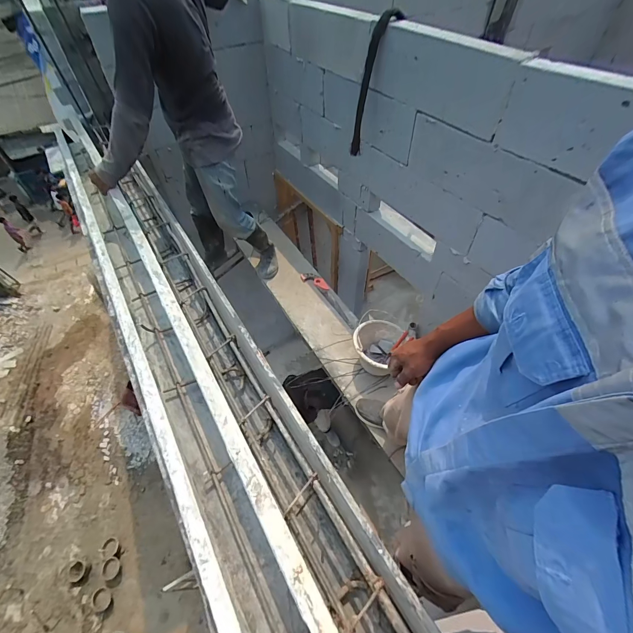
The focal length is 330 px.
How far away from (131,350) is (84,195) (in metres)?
0.870

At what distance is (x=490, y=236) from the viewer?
113.3cm

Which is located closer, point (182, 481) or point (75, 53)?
point (182, 481)

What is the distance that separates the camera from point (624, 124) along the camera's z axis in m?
0.719

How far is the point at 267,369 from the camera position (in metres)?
0.771

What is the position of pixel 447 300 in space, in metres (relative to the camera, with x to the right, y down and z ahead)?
(0.565, -0.071, 1.441)

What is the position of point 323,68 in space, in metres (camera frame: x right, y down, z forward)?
(0.029, -1.027, 1.377)

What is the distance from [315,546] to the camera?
2.274 feet

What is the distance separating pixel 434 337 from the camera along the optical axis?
0.606m

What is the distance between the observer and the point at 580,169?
81.4 cm

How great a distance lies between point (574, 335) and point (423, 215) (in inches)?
43.55

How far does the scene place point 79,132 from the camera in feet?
5.111

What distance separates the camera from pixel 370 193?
152.5 cm

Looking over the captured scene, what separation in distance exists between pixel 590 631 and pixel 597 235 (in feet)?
0.823

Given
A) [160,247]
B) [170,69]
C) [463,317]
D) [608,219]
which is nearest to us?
[608,219]

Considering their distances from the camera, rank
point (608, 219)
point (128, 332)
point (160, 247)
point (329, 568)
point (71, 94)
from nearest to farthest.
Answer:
point (608, 219) < point (329, 568) < point (128, 332) < point (160, 247) < point (71, 94)

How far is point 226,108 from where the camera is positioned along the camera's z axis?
126.3cm

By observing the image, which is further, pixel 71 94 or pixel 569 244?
pixel 71 94

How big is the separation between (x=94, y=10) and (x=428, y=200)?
4.945 feet

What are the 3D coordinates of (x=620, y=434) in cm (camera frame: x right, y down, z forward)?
(17.7, 6.9, 19.6)

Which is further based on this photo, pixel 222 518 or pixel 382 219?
pixel 382 219

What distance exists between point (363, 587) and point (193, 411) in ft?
1.791

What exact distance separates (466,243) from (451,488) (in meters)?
1.007
